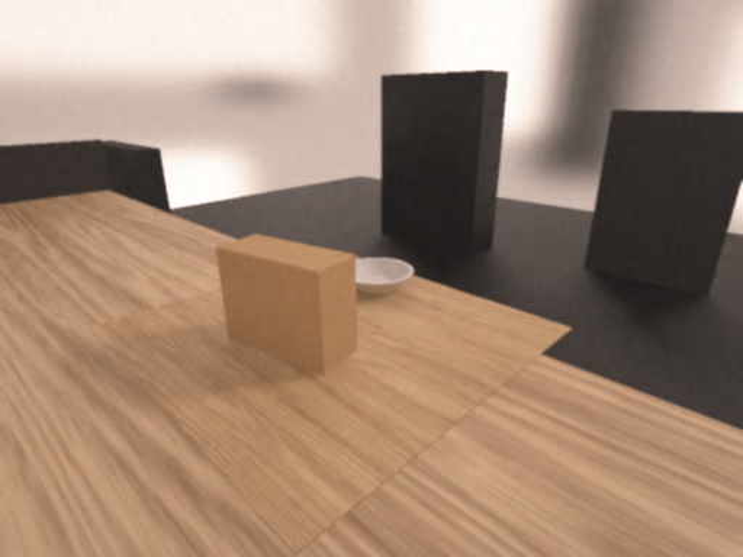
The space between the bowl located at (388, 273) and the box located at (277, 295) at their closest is 10.1 centimetres.
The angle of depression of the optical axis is 22 deg.
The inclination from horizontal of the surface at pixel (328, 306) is 90 deg.
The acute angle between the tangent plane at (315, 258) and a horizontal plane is 0 deg.
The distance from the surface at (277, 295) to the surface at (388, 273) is 24.4 centimetres.
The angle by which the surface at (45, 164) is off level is 90 deg.
